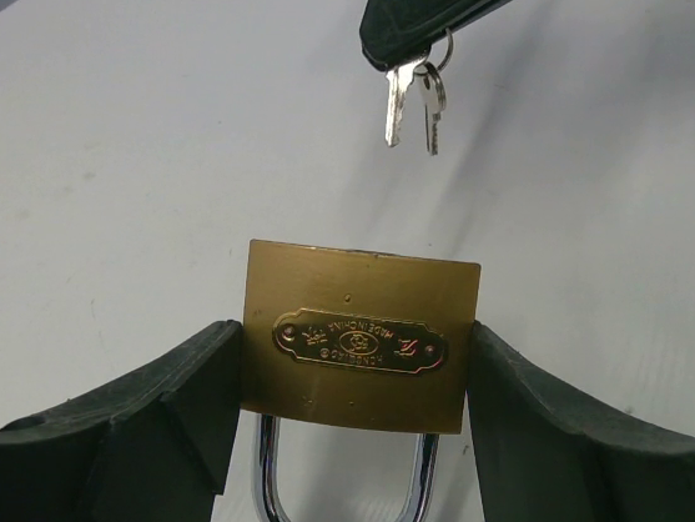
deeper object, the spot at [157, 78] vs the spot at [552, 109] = The spot at [157, 78]
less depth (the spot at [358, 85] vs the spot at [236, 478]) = The spot at [236, 478]
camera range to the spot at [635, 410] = 7.8 inches
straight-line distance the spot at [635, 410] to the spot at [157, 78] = 15.6 inches
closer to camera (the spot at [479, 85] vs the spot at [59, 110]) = The spot at [479, 85]
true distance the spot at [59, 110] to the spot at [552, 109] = 14.4 inches
